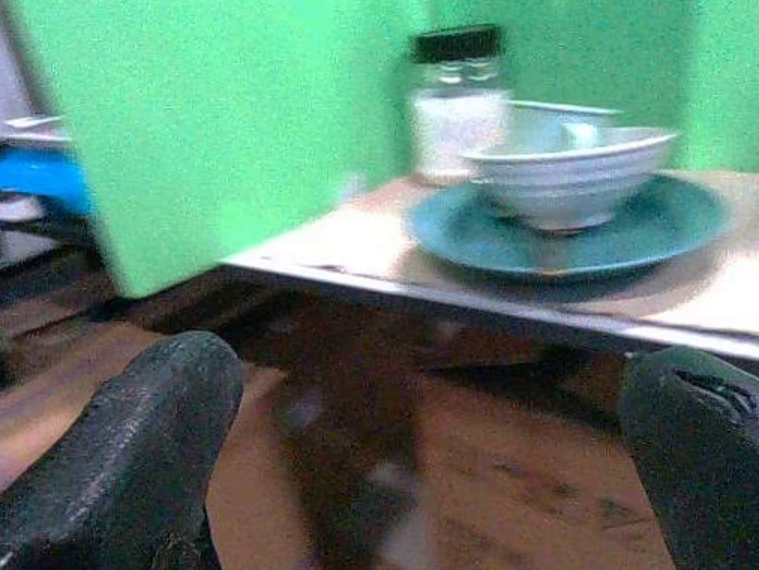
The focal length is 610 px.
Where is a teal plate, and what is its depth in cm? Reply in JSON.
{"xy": [677, 216], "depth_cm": 44.6}
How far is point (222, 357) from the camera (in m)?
0.094
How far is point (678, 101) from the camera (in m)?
0.577
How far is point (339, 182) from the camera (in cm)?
61.7
